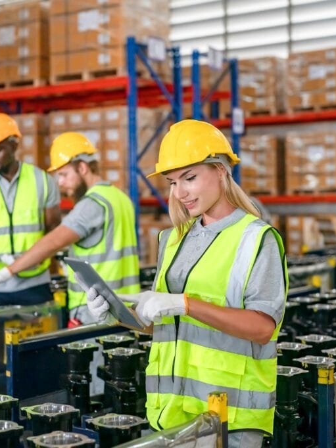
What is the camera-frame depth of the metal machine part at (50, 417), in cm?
256.1
